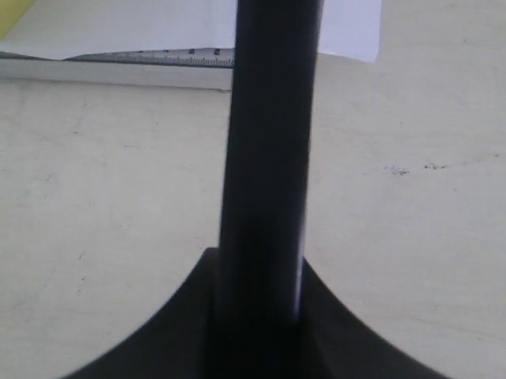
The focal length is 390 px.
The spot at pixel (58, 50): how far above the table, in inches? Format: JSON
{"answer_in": 1.5}
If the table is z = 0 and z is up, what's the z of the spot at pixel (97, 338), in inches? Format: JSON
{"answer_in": 0.0}
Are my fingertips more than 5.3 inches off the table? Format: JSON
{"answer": false}
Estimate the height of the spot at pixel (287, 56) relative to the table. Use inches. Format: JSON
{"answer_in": 4.1}
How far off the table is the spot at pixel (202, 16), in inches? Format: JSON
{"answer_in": 1.5}
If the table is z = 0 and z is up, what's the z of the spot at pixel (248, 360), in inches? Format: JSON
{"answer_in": 4.2}
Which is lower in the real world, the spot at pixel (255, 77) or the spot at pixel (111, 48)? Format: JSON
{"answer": "spot at pixel (111, 48)"}
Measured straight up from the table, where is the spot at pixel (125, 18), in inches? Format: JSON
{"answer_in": 1.5}
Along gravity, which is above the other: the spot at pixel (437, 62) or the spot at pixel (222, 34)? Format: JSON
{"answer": "spot at pixel (222, 34)"}
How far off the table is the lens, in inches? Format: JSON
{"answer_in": 7.4}
